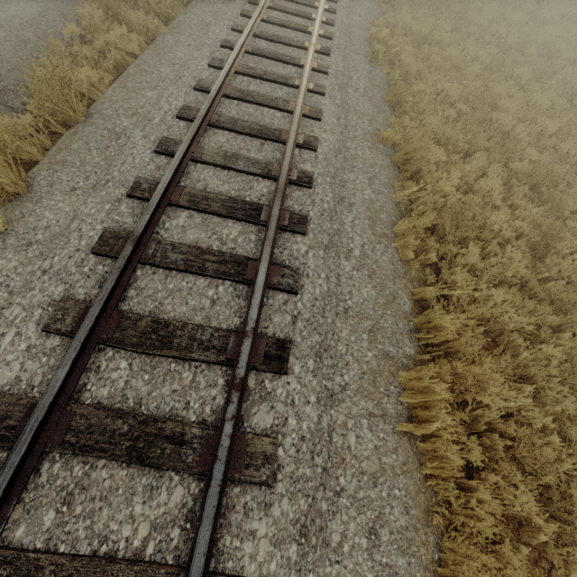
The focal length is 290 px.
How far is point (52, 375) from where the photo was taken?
2.53 meters

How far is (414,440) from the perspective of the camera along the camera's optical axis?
10.5 ft

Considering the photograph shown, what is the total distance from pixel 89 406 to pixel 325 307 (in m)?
2.61

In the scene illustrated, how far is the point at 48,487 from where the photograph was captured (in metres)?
2.32

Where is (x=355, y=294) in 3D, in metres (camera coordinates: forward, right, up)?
(3.94, 0.92, -0.08)

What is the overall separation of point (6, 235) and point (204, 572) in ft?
13.7

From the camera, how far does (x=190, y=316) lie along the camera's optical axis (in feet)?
10.6

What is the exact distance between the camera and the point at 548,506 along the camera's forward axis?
349 centimetres

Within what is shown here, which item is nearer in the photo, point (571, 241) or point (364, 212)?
point (364, 212)

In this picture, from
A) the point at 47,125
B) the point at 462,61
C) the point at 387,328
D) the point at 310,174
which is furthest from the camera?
the point at 462,61

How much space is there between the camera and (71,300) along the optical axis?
10.0ft

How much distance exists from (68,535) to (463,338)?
14.8 ft

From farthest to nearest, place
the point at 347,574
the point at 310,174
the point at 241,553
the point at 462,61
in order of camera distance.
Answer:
the point at 462,61 > the point at 310,174 > the point at 347,574 > the point at 241,553

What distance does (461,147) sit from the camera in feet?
23.2

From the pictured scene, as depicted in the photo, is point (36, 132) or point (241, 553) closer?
point (241, 553)

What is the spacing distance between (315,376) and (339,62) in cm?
776

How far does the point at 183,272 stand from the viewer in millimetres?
3496

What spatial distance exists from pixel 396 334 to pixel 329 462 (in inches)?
69.1

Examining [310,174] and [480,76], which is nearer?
[310,174]

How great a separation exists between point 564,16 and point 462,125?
48.2 feet

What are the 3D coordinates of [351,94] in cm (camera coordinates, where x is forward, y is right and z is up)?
(673, 146, 453)

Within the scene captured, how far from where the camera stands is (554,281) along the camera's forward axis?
521 cm

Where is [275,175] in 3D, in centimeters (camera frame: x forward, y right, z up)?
(456, -21, 179)
